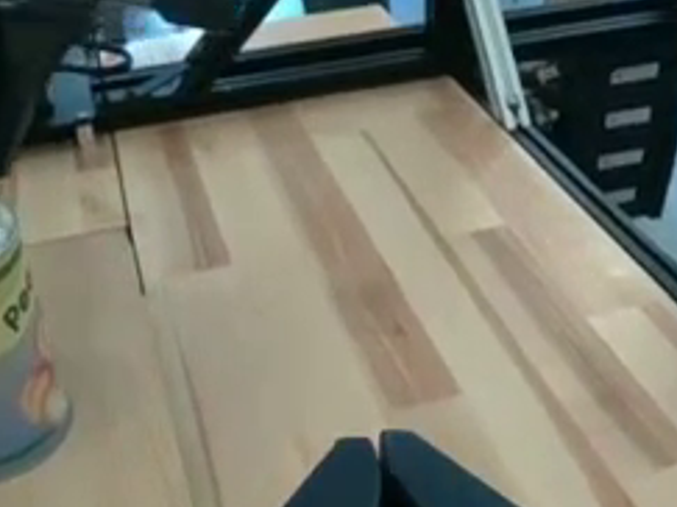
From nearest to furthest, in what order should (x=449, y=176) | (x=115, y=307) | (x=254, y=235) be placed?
(x=115, y=307) → (x=254, y=235) → (x=449, y=176)

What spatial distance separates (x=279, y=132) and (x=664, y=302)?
1.054ft

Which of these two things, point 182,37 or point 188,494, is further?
point 182,37

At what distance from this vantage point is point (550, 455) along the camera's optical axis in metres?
0.42

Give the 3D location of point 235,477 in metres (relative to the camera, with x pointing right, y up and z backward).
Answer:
(-0.049, -0.105, -0.416)

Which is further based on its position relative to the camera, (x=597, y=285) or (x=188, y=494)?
(x=597, y=285)

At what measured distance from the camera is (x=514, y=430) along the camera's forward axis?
43.8 centimetres

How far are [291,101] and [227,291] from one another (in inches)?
10.34

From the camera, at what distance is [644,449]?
42.7 cm

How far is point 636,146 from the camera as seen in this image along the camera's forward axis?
2.878 ft

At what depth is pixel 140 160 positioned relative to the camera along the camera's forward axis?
26.75 inches

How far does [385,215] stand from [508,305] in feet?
0.39

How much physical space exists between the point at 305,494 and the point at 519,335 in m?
0.42

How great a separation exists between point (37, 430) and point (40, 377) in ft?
0.08

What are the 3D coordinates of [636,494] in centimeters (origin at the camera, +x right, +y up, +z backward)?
(13.3, -10.8, -40.4)

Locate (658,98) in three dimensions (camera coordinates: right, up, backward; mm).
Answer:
(293, 141, -857)

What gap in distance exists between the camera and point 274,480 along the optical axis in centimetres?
41.5

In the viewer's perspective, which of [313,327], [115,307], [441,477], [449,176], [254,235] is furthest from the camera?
[449,176]

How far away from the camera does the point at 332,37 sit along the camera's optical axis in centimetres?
80.9

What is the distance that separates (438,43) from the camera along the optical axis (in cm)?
77.2

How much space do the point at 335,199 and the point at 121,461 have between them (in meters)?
0.30

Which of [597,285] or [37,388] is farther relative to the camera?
[597,285]

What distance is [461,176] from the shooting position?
64.3 centimetres
